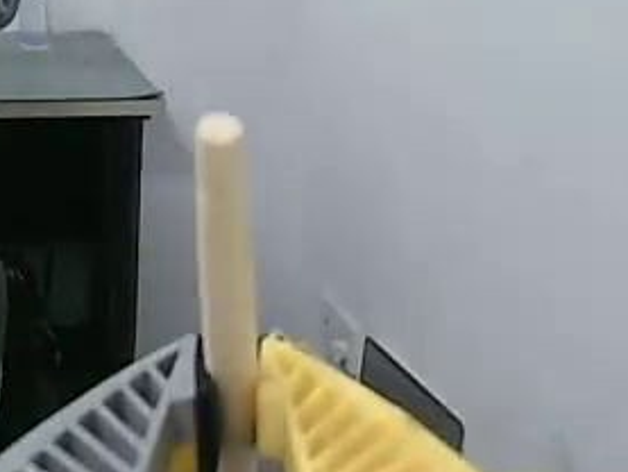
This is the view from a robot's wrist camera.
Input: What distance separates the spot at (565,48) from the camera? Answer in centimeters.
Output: 91.1 cm
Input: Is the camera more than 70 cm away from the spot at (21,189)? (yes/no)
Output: yes
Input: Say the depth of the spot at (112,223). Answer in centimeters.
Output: 149.9 cm
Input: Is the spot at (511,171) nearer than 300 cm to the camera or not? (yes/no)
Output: yes
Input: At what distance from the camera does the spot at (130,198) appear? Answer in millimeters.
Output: 1468 mm
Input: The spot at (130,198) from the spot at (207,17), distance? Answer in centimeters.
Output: 28.4 cm
